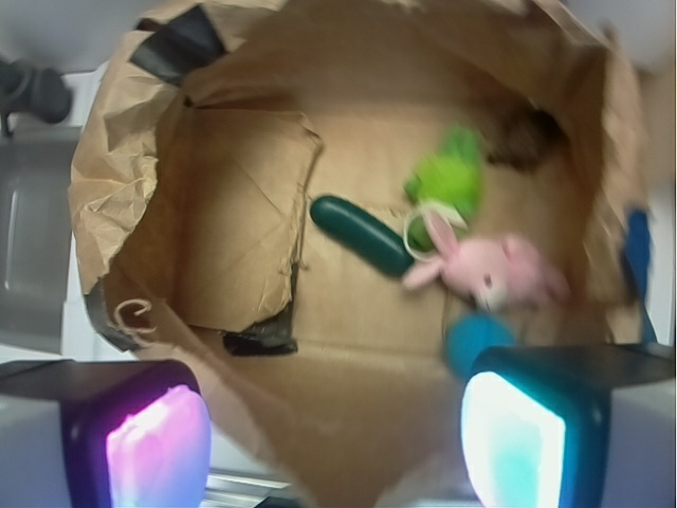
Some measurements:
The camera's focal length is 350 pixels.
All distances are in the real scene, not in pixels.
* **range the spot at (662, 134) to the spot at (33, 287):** 527 mm.
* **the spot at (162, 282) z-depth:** 234 mm.
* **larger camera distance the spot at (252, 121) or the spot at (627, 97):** The spot at (252, 121).
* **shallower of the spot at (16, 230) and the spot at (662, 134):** The spot at (662, 134).
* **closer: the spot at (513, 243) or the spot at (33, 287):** The spot at (513, 243).
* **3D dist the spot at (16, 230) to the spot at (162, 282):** 220 mm.
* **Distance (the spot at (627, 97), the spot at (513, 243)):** 89 mm.
